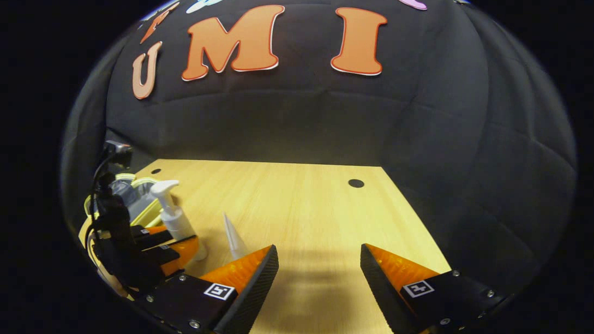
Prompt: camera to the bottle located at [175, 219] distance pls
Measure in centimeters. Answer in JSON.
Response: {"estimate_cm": 22.1}

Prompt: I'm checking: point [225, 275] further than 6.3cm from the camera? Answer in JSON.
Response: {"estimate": true}

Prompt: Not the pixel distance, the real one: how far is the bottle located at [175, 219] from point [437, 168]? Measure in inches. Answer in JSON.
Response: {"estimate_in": 30.8}

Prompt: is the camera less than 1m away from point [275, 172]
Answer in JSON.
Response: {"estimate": true}

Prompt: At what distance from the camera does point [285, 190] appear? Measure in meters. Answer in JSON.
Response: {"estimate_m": 0.505}

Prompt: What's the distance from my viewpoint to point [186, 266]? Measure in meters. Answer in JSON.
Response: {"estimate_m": 0.242}

